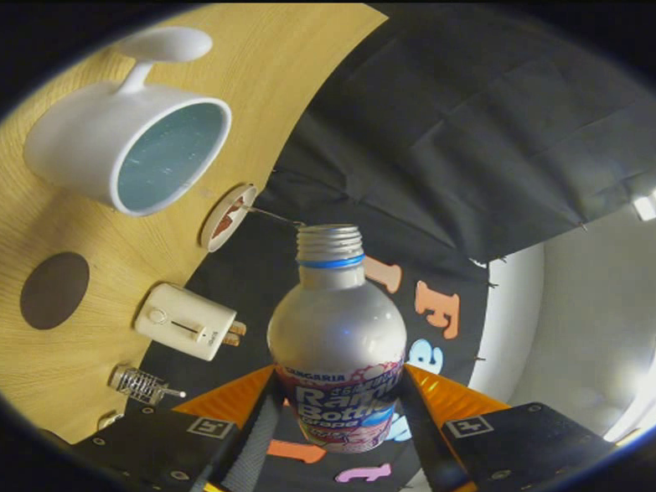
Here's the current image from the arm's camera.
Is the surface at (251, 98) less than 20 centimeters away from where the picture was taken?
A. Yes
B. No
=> B
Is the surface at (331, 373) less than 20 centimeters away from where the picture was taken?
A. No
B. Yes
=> B
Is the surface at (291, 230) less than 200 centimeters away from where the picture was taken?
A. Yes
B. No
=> A
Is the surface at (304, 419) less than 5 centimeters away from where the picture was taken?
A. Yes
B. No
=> B
